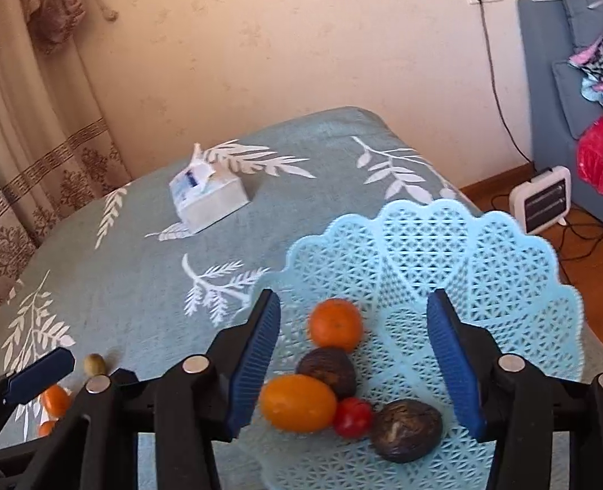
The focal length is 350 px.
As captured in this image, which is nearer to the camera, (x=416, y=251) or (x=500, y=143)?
(x=416, y=251)

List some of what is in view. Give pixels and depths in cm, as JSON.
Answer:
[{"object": "small heater", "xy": [543, 199], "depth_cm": 106.0}, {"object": "small red fruit", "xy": [352, 417], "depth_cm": 18.2}, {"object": "light blue lattice basket", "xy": [495, 269], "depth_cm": 20.6}, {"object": "oval orange fruit", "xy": [297, 402], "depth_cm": 17.9}]

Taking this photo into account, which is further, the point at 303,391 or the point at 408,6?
the point at 408,6

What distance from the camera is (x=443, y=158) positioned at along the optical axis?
1.33 m

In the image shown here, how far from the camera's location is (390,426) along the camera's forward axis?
162mm

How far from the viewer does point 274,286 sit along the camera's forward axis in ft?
0.85

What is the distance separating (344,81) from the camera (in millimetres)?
1132

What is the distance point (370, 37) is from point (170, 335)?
1.16m

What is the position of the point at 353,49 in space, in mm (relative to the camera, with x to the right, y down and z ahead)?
(169, -684, 1071)

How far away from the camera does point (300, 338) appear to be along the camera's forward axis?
0.818 feet

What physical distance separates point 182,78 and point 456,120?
1080 mm

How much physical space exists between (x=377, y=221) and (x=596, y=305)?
108.6 centimetres

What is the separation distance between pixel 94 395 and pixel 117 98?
131.2 cm

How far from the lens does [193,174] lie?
48.7 cm

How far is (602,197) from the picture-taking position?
0.95m

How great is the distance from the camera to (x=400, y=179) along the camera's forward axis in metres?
0.38

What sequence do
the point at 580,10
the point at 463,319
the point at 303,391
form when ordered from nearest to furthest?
1. the point at 303,391
2. the point at 463,319
3. the point at 580,10

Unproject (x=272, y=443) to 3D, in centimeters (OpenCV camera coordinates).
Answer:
(-2.0, 11.5, 17.8)
